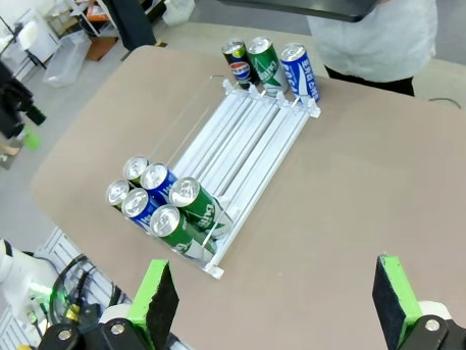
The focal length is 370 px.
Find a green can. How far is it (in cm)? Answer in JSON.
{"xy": [188, 195], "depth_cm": 53.7}
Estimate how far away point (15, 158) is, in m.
2.658
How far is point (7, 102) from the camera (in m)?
0.437
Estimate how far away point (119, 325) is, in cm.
10.6
